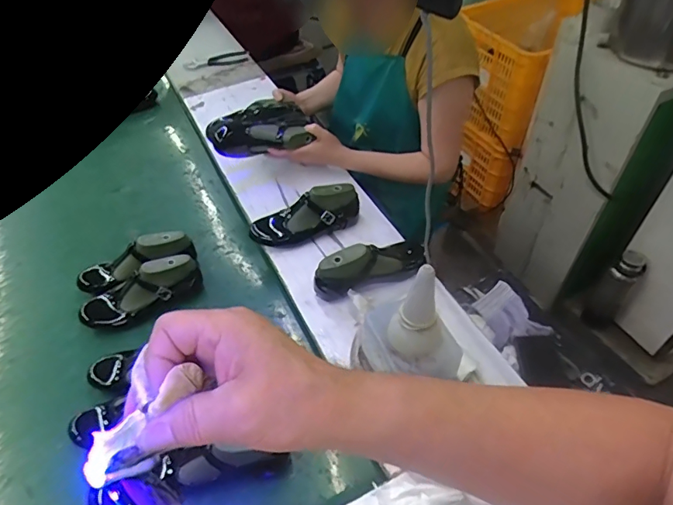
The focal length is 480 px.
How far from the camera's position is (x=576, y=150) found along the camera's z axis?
1281mm

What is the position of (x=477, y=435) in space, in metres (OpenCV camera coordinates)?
(0.084, 0.109, 0.288)

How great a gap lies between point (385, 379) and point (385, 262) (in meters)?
0.533

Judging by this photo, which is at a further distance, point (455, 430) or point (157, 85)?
point (157, 85)

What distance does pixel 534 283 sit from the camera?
173.6 centimetres

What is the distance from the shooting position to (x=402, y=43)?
0.954 m

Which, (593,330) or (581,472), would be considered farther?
(593,330)

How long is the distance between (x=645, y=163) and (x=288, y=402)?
114.8cm

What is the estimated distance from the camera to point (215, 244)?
1010 mm

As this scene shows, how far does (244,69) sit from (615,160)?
1.040 meters

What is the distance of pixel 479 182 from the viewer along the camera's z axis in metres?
1.892

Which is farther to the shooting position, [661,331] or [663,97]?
[661,331]

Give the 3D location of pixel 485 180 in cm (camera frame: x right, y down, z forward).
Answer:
(57.7, -27.7, 186.4)

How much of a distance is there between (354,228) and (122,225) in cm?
52.2

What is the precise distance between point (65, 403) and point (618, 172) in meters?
1.279

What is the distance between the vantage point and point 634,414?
323 mm

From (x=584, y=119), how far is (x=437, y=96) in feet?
1.628

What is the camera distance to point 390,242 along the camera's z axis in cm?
93.1

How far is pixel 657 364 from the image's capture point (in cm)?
144.0

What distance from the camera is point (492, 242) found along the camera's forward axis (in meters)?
1.800

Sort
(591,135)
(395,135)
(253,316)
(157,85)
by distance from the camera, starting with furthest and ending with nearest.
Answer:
(157,85), (591,135), (395,135), (253,316)

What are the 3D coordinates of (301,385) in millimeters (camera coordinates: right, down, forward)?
(-19, 72, 262)

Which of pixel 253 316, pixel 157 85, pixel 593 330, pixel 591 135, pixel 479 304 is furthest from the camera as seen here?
pixel 593 330
